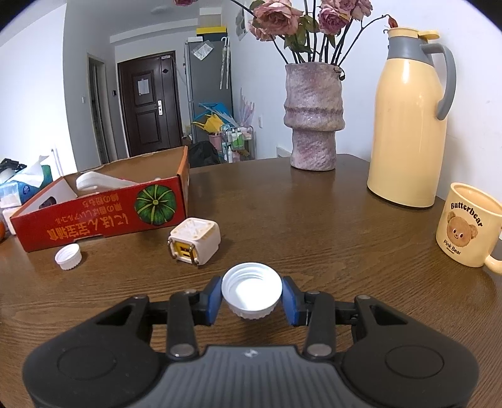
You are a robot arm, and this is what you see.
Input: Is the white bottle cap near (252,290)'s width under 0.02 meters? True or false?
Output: false
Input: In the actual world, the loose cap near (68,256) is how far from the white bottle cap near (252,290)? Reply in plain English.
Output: It comes to 0.261 meters.
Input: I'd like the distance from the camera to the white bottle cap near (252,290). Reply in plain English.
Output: It's 0.125 meters away.
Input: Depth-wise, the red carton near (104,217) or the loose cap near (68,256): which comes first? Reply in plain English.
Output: The loose cap is the nearer one.
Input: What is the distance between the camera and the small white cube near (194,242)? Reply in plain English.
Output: Roughly 0.223 meters.
